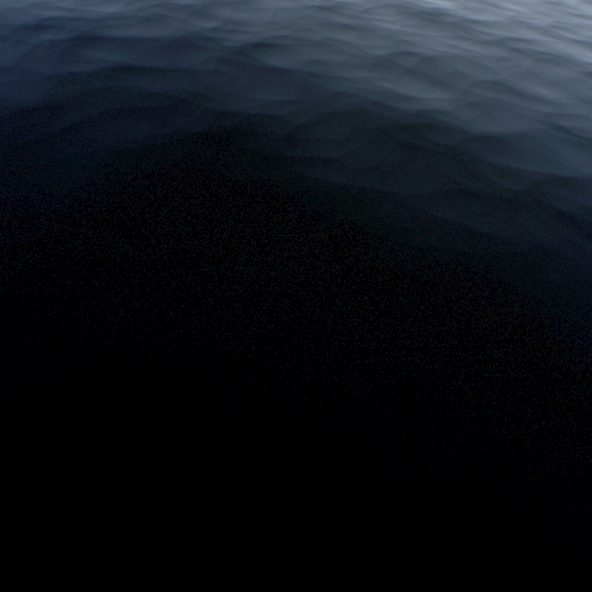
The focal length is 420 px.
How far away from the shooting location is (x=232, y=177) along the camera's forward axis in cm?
1502

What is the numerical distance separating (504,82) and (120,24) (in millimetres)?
22726

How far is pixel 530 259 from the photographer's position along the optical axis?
46.8 feet

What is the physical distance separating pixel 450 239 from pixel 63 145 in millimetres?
14176

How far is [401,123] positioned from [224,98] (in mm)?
8357

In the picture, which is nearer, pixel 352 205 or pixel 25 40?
pixel 352 205

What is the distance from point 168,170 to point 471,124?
1490cm

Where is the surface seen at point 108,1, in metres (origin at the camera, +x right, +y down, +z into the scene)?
(-11.38, -17.96, 24.14)

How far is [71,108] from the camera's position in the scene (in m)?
16.5

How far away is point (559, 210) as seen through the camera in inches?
643

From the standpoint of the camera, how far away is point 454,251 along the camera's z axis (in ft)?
46.0

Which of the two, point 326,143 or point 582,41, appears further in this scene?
point 582,41

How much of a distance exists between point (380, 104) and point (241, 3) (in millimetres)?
15109

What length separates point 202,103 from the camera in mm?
17970

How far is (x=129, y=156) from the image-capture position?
15.0 metres

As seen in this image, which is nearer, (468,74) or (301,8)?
(468,74)

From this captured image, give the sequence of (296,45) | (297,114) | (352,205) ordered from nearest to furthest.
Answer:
1. (352,205)
2. (297,114)
3. (296,45)

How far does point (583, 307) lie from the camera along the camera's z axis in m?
13.1

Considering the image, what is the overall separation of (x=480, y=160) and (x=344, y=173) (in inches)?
264

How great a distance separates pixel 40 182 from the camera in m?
13.6

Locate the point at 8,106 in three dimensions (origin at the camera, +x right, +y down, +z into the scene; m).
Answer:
(-11.17, -7.47, 16.04)

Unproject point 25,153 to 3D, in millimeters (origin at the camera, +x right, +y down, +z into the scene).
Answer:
(-9333, -5014, 14430)

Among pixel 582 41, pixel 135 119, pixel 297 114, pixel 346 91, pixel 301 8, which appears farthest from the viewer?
pixel 582 41
